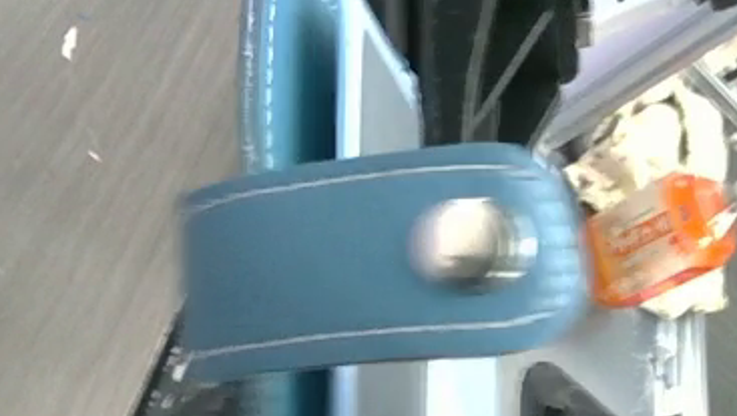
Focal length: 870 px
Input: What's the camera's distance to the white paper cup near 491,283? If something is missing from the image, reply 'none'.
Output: none
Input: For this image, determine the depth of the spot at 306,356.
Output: 9.8 centimetres.
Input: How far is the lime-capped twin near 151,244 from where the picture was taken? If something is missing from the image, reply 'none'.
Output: none
